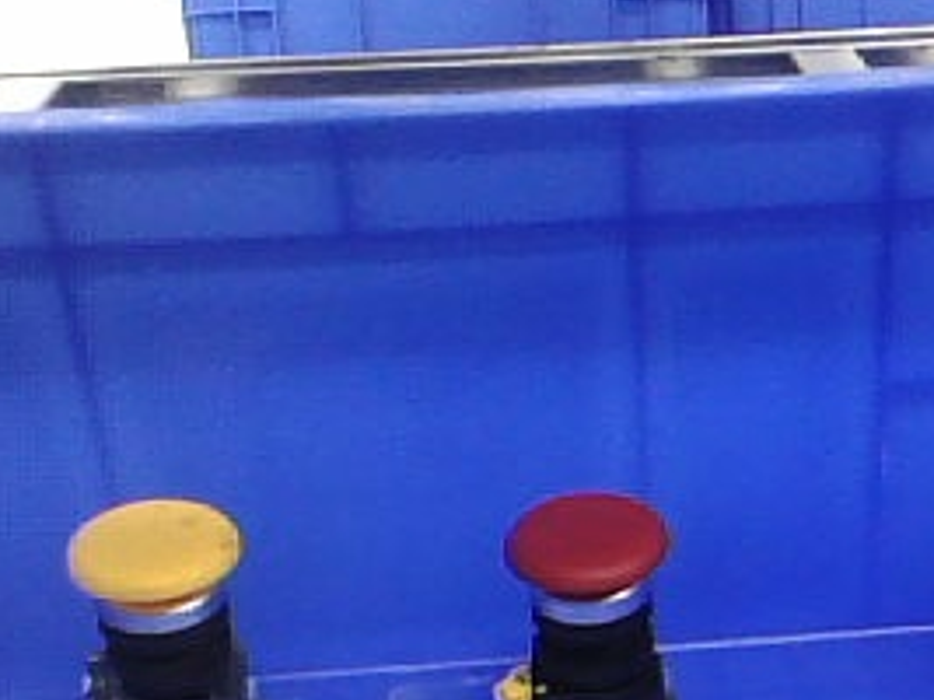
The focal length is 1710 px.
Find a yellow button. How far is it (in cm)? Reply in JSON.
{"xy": [155, 565], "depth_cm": 38.1}
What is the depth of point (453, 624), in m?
0.463
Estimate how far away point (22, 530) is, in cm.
43.8
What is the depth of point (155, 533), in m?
0.390
